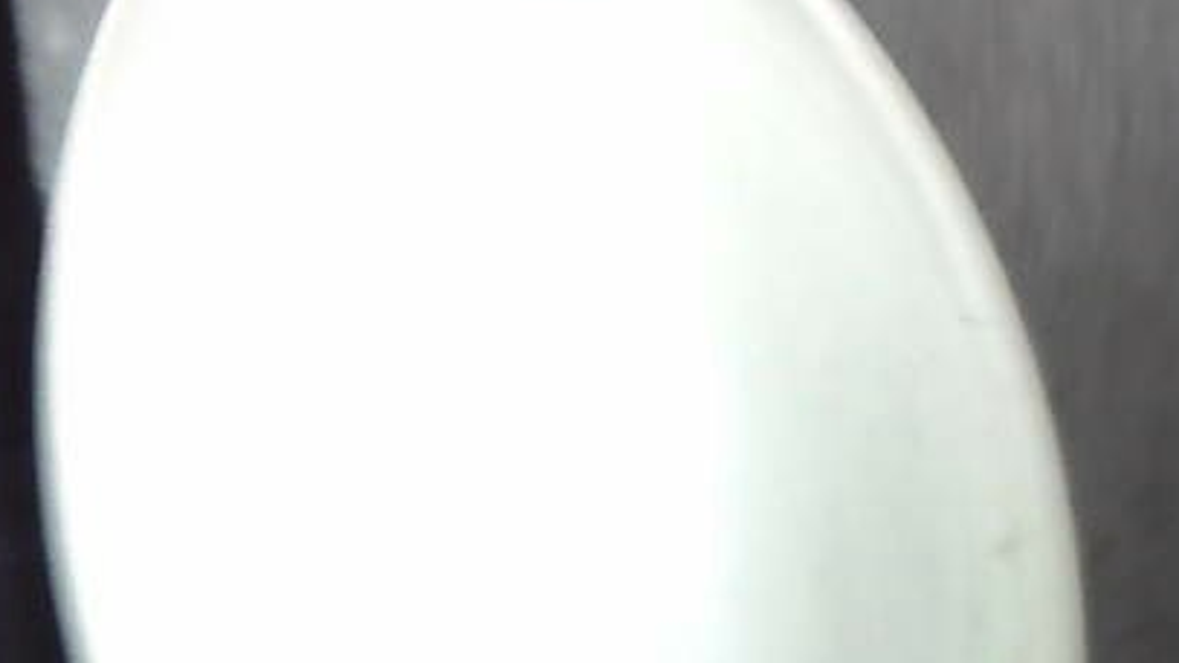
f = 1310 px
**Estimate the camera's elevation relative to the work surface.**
5.7 inches.

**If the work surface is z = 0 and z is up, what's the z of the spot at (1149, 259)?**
0.0 inches.

